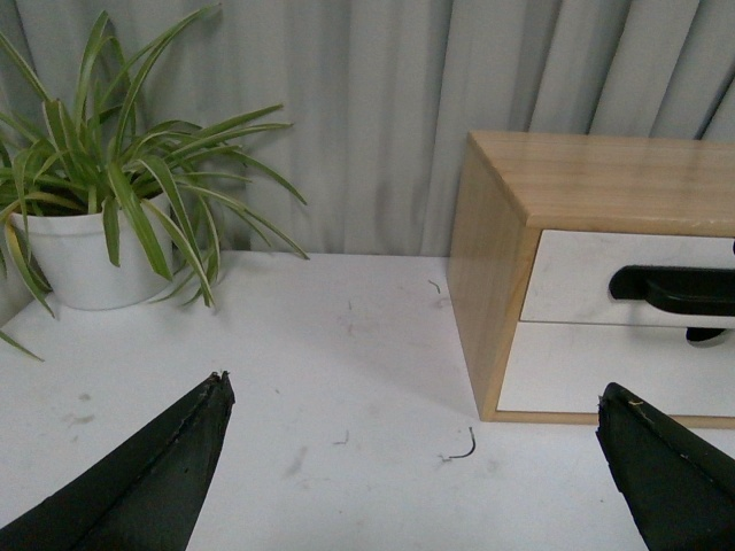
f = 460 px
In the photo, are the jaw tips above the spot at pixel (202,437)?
Yes.
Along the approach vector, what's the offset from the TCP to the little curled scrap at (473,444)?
20.3 centimetres.
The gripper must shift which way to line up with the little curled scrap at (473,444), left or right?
Right.
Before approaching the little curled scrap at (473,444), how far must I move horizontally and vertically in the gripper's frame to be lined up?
Right 8.6 centimetres, down 26.0 centimetres.
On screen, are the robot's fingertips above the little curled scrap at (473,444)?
Yes.
